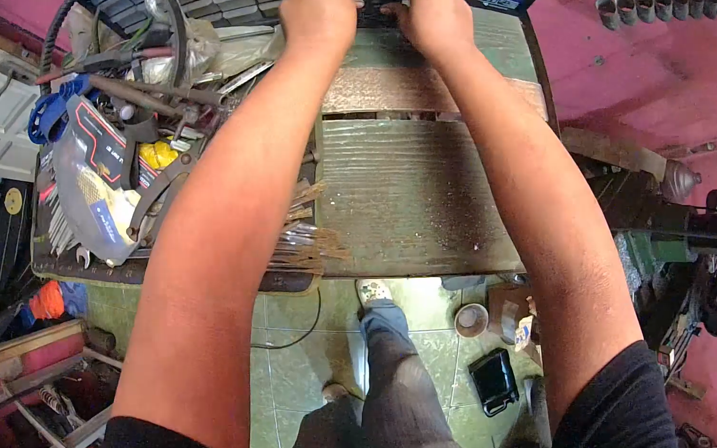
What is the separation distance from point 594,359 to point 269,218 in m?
0.264

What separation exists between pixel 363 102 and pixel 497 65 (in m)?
0.223

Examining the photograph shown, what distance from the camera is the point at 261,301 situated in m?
1.093

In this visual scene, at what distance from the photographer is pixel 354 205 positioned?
366 millimetres

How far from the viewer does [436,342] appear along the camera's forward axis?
112.4 cm

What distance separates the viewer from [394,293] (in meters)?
1.120

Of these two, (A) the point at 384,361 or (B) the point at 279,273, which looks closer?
(B) the point at 279,273

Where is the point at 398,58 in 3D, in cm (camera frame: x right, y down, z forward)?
(5.7, -23.3, 36.4)

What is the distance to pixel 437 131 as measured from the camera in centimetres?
37.1

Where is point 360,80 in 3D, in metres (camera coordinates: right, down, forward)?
(0.003, -0.194, 0.367)

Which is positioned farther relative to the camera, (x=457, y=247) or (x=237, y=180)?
(x=457, y=247)

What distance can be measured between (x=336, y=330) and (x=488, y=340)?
2.124 feet

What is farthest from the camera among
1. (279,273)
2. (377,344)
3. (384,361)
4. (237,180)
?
(377,344)

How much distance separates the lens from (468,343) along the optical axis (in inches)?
43.78

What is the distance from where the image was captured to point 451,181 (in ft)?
1.216

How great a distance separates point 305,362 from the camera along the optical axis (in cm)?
110.7

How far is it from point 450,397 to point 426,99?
1230 mm

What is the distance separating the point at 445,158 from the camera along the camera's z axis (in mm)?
371

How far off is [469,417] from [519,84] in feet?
4.456

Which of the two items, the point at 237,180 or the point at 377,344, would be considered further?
the point at 377,344

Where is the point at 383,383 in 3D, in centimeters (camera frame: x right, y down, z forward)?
(6.2, 38.3, 63.4)

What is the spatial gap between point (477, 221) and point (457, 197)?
1.65 inches

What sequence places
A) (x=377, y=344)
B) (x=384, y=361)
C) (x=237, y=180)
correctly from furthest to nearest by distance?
(x=377, y=344), (x=384, y=361), (x=237, y=180)
